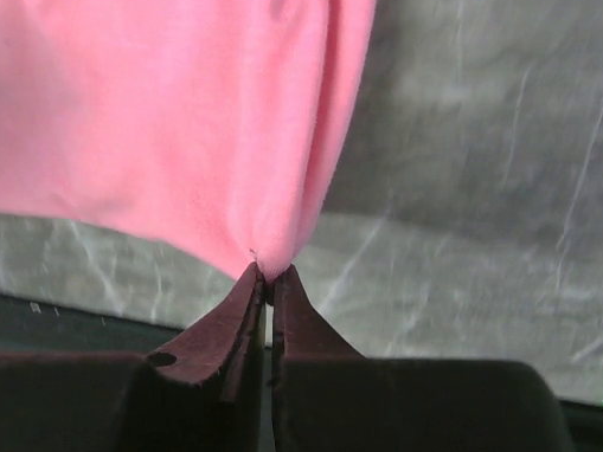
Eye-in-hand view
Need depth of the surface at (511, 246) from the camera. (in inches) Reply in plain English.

Estimated at 6.7 inches.

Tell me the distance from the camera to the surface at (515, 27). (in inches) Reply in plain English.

Around 5.2 inches.

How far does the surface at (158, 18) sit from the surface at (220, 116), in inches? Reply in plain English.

Looks like 1.4 inches.

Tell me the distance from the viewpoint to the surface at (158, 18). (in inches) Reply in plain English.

5.6 inches or so.

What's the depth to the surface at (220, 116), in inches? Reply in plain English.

Roughly 6.0 inches.

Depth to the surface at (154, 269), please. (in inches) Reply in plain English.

Its depth is about 8.5 inches.

